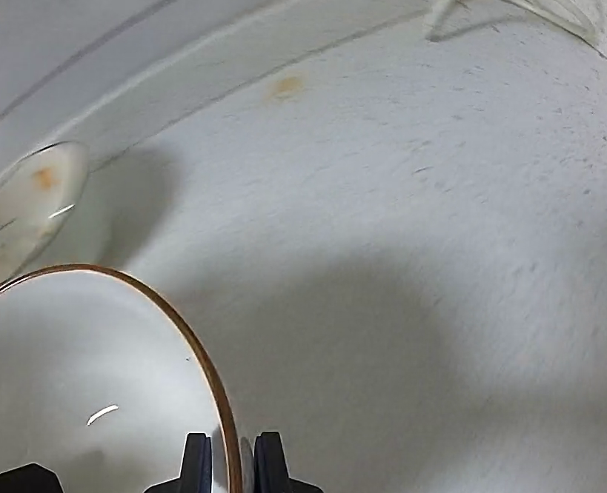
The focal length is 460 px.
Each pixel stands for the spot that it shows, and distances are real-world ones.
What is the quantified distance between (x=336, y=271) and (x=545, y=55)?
0.734ft

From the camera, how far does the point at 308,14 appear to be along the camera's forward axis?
12.60 inches

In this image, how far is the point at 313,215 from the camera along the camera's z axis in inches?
10.27

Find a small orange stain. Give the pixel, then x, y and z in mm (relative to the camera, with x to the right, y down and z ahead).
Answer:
(285, 86), at (-10, -120, 330)

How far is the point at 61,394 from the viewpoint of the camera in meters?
0.14

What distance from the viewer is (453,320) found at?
206 mm

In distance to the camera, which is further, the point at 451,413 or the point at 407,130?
the point at 407,130

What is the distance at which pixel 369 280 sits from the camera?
230 mm

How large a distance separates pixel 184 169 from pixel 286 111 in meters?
0.08

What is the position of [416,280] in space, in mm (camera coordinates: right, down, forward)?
(56, 15, 222)

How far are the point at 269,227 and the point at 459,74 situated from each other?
169 mm

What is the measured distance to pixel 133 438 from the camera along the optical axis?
5.63 inches

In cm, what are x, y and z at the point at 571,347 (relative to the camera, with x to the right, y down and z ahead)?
(12.5, 3.9, 18.2)

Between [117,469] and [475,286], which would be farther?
[475,286]

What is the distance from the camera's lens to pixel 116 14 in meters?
0.28

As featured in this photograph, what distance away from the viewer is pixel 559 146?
23.6 cm

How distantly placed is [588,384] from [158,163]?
1.010 ft

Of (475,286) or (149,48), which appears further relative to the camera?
(149,48)
